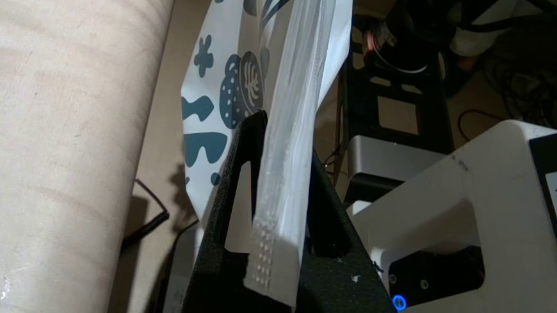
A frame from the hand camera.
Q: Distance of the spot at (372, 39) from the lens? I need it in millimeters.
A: The depth is 587mm.
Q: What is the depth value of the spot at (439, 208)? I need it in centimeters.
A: About 33.8cm.
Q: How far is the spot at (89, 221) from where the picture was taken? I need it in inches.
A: The spot at (89, 221) sits about 7.9in away.
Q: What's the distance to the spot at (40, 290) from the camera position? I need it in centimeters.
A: It's roughly 17.7cm from the lens.
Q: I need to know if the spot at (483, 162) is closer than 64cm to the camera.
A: yes
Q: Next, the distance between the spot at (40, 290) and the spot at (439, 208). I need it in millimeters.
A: Roughly 280mm.
